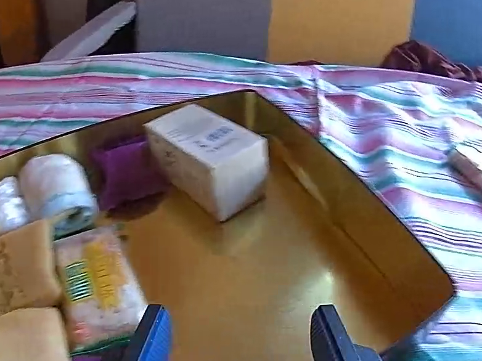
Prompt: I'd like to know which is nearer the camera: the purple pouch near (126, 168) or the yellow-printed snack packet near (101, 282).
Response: Of the purple pouch near (126, 168) and the yellow-printed snack packet near (101, 282), nearest the camera position is the yellow-printed snack packet.

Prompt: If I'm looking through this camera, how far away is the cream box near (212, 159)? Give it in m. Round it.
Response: Looking through the camera, the cream box near (212, 159) is about 0.26 metres away.

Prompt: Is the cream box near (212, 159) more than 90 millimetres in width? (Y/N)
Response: N

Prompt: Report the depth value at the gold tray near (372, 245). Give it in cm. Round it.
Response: Measured from the camera, the gold tray near (372, 245) is 26 centimetres away.

